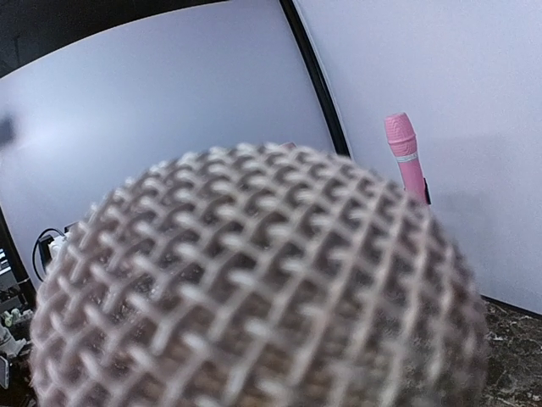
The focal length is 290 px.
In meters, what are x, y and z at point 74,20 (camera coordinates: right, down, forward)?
(-0.538, -0.522, 0.590)

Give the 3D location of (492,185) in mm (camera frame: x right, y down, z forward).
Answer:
(446, -37, 443)

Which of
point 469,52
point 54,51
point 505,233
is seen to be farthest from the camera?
point 54,51

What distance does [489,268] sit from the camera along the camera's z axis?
0.497 meters

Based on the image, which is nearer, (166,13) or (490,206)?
(490,206)

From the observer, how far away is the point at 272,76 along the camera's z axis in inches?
31.51

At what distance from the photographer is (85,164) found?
65.0 centimetres

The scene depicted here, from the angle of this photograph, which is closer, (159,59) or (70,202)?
(70,202)

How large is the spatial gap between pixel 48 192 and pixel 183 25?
58.9cm

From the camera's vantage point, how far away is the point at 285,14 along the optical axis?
0.796 meters

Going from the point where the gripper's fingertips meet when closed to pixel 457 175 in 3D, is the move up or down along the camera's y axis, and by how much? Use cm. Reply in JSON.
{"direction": "up", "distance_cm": 11.4}

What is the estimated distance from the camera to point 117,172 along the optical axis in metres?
0.680

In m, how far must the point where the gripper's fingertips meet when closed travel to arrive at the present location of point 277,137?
0.766

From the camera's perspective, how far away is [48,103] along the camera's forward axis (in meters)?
0.597

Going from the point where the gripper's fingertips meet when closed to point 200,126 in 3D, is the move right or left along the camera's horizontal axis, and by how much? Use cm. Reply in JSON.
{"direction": "left", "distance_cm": 16.8}

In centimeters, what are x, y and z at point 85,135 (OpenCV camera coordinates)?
(-46.2, -17.9, 64.3)

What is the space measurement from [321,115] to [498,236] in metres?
0.610

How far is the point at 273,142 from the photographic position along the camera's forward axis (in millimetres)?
815

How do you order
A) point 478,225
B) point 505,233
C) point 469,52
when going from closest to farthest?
point 469,52 → point 505,233 → point 478,225

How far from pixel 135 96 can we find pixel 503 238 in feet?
3.039

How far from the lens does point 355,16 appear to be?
59.3 centimetres

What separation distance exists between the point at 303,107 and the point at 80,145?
64.3cm

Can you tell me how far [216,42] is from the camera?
737 millimetres

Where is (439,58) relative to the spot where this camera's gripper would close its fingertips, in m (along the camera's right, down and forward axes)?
(0.345, -0.337, 0.352)

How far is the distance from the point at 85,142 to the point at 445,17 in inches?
33.87

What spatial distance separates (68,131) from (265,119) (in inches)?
21.57
